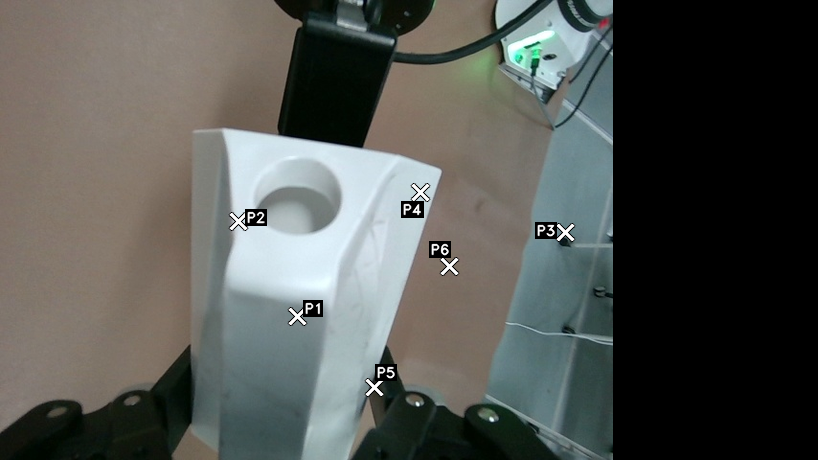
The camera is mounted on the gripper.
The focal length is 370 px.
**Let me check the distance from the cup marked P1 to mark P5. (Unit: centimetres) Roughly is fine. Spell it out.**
Seven centimetres

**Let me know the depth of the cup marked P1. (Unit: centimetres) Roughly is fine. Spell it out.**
Nine centimetres

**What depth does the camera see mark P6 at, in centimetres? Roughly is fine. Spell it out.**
Sixty-eight centimetres

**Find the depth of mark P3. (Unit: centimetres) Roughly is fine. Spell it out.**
Two hundred six centimetres

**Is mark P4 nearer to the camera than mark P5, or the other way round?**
Mark P4

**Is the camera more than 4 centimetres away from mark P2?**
Yes

